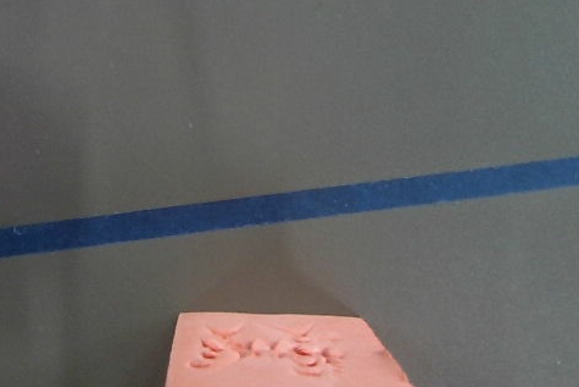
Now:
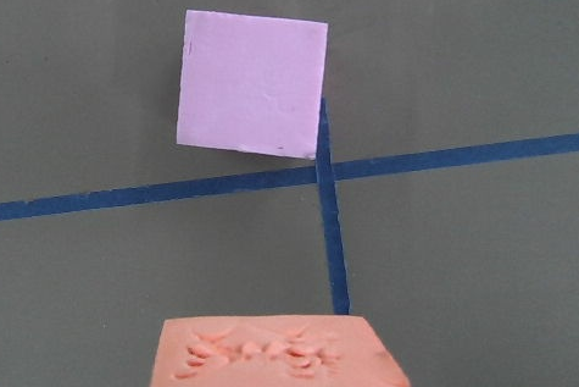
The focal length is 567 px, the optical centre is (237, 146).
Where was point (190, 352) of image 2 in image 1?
moved
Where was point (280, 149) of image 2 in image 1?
out of view
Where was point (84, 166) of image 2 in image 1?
out of view
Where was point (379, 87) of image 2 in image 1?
[25, 108]
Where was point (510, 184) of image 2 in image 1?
[244, 268]
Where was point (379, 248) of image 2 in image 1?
[31, 376]
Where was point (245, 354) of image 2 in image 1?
moved
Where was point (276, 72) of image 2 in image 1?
out of view
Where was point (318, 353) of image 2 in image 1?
moved
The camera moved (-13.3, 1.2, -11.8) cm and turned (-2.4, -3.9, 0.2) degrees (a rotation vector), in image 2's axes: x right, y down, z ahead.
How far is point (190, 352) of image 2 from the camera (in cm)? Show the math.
Same point in image 1: it moved, so can't triangulate
Depth ≈ 13.5 cm
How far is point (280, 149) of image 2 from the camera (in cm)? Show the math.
Same point in image 1: out of view, so can't triangulate
Depth ≈ 24.9 cm
